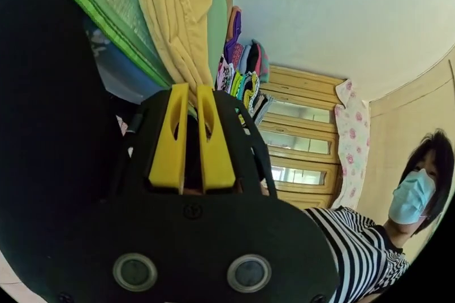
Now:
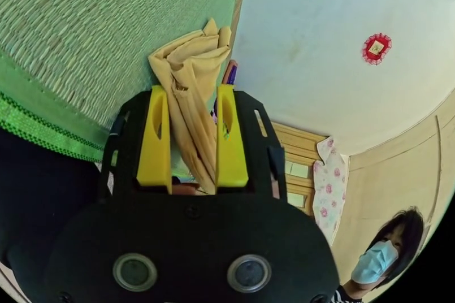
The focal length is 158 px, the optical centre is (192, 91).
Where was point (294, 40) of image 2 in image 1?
out of view
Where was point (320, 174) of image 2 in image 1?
[342, 119]
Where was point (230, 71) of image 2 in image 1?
[235, 17]
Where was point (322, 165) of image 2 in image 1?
[343, 109]
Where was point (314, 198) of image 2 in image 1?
[339, 143]
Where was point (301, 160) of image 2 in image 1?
[321, 105]
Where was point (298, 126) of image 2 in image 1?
[313, 70]
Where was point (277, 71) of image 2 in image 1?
[283, 10]
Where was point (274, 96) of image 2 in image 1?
[284, 39]
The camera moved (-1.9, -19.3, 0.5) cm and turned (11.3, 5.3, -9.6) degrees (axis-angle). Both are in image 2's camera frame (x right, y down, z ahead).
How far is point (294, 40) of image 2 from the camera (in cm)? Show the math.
Match in image 1: out of view, so can't triangulate
Depth ≈ 134.0 cm
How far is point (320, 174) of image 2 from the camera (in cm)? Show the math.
Match in image 1: (342, 119)
Lens distortion: too large to triangulate
Depth ≈ 196.3 cm
